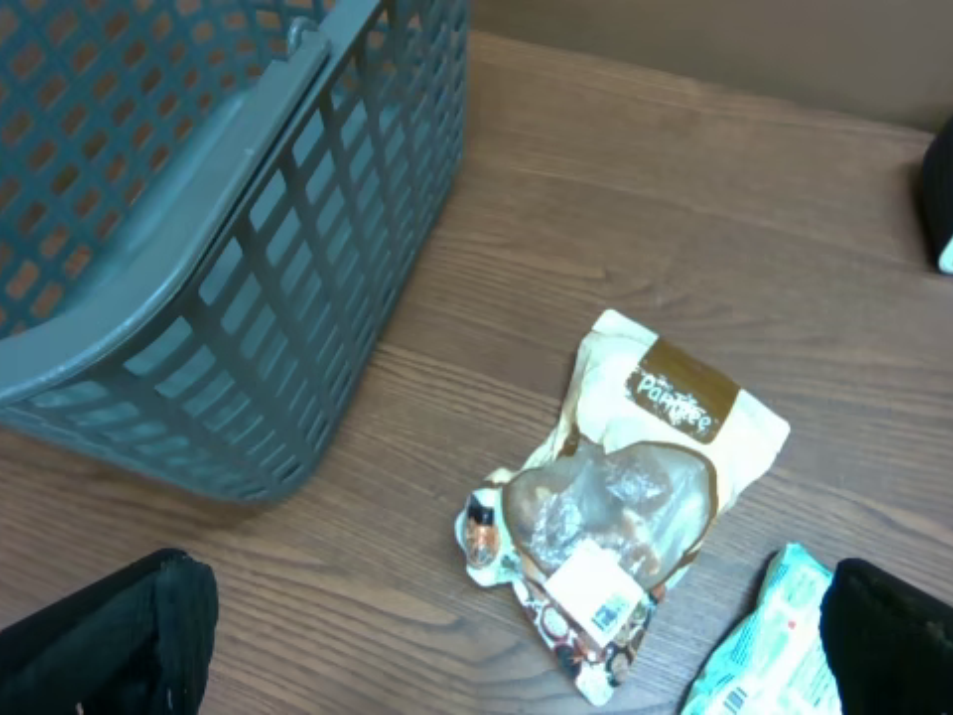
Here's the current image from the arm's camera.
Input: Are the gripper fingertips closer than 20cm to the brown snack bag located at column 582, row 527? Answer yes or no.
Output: No.
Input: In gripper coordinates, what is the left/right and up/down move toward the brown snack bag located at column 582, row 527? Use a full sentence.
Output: Aligning the claw with the brown snack bag located at column 582, row 527 in the gripper frame takes 4.2cm to the right and 19.0cm down.
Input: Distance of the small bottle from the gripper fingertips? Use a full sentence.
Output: Right now, the small bottle is 30.4cm from the gripper tips.
